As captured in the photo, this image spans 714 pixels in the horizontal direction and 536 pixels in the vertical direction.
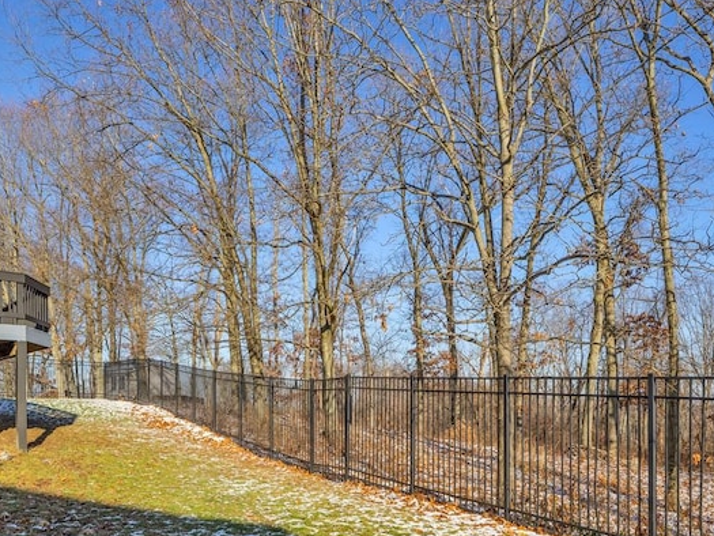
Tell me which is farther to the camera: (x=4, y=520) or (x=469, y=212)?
(x=469, y=212)

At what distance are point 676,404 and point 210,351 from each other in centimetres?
2388

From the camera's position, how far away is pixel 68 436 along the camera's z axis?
13.2m

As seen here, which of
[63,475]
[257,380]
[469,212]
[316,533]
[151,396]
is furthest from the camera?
[151,396]

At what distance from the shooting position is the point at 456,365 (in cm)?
2101

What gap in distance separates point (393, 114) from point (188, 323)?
11519 mm

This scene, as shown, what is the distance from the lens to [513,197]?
11.3m

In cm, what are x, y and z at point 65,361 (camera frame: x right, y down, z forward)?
(-1254, 401, 2783)

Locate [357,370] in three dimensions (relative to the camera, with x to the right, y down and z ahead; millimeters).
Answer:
(-3, 4550, 28946)

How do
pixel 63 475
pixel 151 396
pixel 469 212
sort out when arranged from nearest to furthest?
pixel 63 475 < pixel 469 212 < pixel 151 396

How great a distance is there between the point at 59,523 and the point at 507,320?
704 centimetres

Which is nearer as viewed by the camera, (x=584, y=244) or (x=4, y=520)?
(x=4, y=520)

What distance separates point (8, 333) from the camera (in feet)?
36.2

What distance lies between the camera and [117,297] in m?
25.7

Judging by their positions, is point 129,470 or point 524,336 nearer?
point 129,470

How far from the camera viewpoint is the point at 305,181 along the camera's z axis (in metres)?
15.0

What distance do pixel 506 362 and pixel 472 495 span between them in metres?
2.32

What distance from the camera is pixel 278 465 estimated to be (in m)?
12.3

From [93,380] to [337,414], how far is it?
18951mm

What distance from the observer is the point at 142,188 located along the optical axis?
19140mm

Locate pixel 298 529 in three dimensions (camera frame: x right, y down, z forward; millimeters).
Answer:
(-674, 3014, 7491)

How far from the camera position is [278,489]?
9948mm

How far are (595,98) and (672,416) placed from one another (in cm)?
1144
